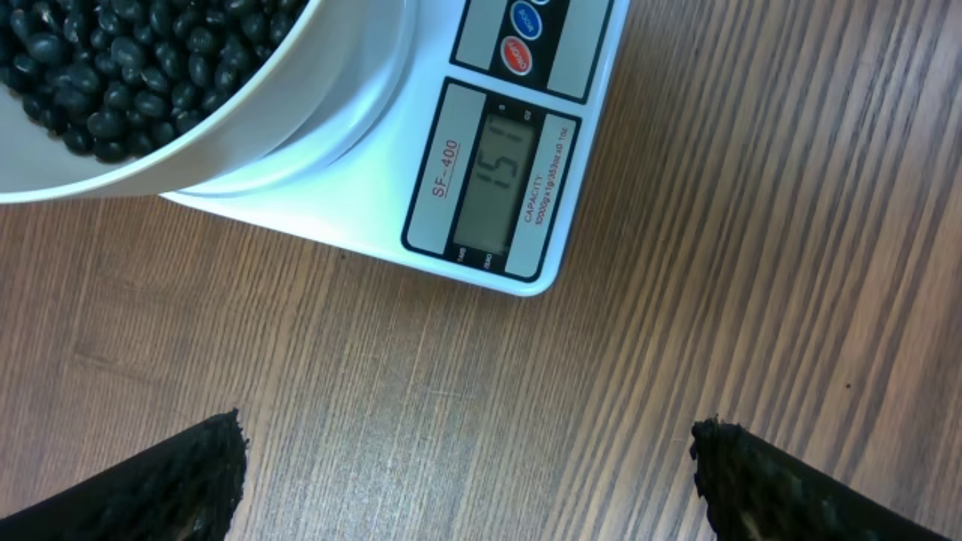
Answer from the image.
Q1. Left of the end effector or right of it, where's the small white rectangular scale at (445, 197)?
A1. left

Q2. Along the gripper's forward direction, how far do the fingertips have left to the small white rectangular scale at (445, 197), in inches? Leave out the unit.
A2. 4.3

Q3. Which way and how far, on each of its three axes, should the hand travel to reach the display at (496, 179), in inches? Leave out the unit. Positive means left and up and forward.
A3. [-0.2, 0.8, 4.5]

Q4. How much left-right adjustment before the fingers are lined up with the white bowl at (242, 132), in inches? Leave out the unit. Count left as positive.
A4. 2.2

Q5. From the camera, how far is the white bowl at (242, 132), in inches? Leave out the unit.
A5. 4.5

Q6. Is it an upward or downward move in the gripper's image to point at the small white rectangular scale at (445, 197)?
A6. up

